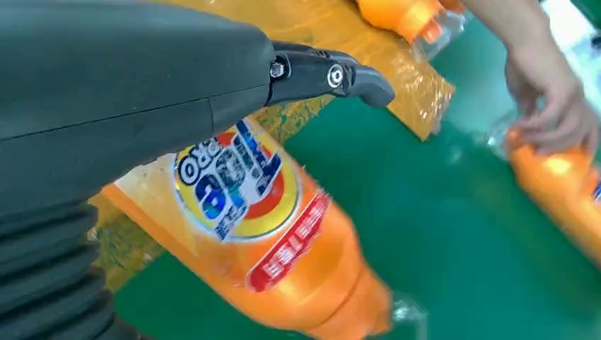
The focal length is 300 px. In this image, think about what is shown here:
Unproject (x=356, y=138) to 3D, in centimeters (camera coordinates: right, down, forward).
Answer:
(5.1, -3.4, 30.7)

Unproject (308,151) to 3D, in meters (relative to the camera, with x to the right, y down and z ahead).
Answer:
(0.003, -0.018, 0.271)

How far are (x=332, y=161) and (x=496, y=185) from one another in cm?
24.6

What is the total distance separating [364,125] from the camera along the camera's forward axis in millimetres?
319

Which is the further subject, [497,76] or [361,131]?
[497,76]

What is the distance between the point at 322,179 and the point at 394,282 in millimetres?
107

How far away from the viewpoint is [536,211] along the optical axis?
15.77 inches

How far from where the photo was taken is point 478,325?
10.99 inches

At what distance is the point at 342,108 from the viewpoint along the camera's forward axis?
312mm

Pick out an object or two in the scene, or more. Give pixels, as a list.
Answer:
- orange bottle [283,248]

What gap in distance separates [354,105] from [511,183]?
253 millimetres

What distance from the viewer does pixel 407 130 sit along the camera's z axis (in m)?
0.349

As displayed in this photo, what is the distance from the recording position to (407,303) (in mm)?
255

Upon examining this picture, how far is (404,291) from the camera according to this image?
258 millimetres

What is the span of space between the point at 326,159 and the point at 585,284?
385mm

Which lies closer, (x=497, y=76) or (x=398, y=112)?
(x=398, y=112)

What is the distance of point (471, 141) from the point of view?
402mm
